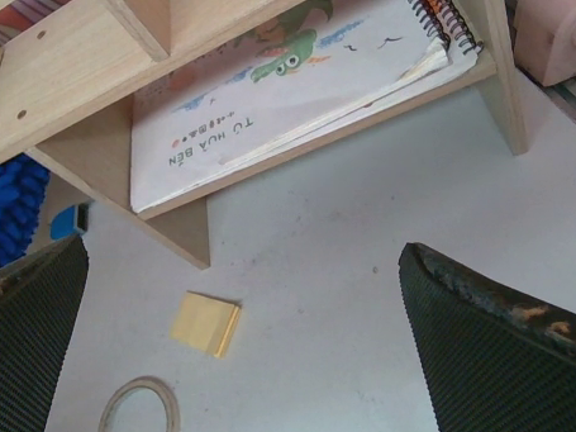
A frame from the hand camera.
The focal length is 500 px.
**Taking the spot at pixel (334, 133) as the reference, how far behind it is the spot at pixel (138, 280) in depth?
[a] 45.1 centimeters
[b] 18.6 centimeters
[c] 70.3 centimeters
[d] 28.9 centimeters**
b

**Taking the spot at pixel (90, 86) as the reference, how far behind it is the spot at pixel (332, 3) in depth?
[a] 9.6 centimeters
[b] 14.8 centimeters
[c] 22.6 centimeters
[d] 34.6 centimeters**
a

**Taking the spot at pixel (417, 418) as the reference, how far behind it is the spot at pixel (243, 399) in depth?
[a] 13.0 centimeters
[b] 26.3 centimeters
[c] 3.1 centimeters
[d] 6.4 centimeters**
d

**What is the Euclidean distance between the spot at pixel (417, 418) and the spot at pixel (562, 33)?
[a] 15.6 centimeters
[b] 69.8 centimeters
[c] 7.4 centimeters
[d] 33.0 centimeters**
d

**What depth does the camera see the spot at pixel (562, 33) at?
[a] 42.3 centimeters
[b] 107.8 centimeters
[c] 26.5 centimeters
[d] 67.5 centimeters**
a

